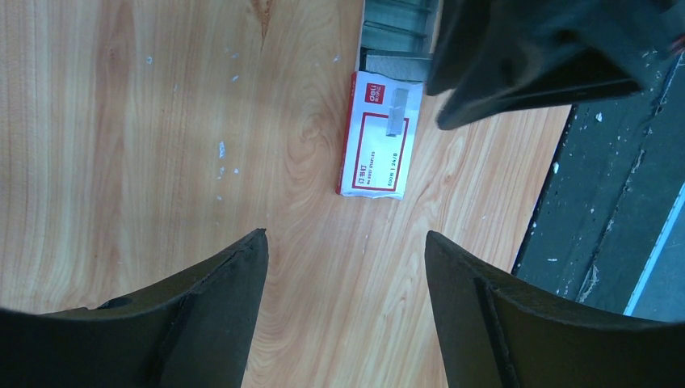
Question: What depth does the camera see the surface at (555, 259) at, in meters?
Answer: 0.261

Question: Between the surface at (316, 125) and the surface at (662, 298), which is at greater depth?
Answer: surface at (662, 298)

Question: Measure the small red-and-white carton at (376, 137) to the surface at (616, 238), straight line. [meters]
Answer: 0.213

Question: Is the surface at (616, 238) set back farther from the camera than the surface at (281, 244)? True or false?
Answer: true

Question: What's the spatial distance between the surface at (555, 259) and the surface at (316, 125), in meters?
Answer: 0.205

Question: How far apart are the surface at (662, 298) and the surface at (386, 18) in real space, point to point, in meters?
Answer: 0.329

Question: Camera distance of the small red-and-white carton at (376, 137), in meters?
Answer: 0.192

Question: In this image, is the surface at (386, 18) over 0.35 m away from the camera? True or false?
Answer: false

